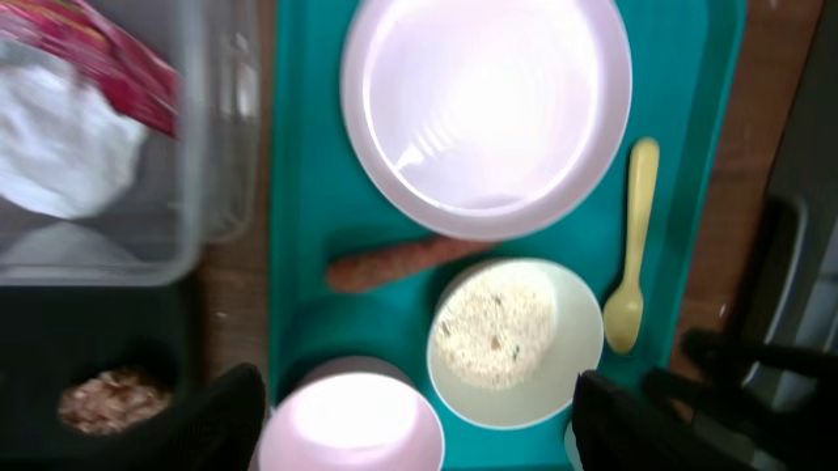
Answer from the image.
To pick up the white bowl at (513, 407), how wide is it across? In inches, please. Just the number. 4.9
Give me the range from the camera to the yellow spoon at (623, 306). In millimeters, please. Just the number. 321
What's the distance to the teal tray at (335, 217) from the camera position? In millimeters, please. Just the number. 289
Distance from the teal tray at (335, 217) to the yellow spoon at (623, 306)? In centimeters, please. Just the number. 22.4
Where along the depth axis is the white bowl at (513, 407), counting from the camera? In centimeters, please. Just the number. 31.6
